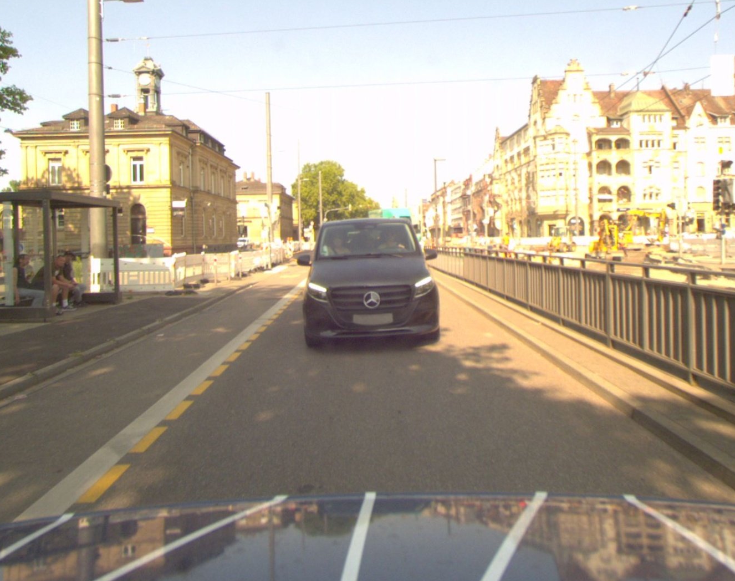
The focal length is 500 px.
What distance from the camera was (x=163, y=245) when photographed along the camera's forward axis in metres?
39.1

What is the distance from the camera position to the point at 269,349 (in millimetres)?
7947

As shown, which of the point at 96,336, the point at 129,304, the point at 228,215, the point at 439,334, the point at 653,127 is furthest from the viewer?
the point at 653,127

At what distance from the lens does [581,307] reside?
20.8 feet

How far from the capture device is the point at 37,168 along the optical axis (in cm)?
4028

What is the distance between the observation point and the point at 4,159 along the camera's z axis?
22313 millimetres

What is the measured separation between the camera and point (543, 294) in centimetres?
768

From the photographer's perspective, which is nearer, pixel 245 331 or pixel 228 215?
pixel 245 331

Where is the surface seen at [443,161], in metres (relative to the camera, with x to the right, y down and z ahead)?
(3.19, -5.45, 20.69)

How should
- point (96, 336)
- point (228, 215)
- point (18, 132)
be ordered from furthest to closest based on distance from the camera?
point (228, 215) > point (18, 132) > point (96, 336)

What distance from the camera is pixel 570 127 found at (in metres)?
67.4

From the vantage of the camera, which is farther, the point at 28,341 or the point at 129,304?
the point at 129,304

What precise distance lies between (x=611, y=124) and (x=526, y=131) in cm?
1302

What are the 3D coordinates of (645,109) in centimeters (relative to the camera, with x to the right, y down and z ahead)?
(3733, -2436, 6518)

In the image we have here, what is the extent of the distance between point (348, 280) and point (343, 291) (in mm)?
264

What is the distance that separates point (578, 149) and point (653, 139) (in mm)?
9545

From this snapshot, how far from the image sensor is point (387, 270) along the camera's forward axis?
274 inches

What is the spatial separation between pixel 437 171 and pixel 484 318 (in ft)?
42.2

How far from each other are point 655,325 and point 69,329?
956 centimetres

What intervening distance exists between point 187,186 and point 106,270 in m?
32.7

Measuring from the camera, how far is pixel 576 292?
21.0 feet

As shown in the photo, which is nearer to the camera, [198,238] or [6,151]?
[6,151]

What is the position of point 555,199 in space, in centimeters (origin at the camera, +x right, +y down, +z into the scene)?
(2590, -1266, 6836)
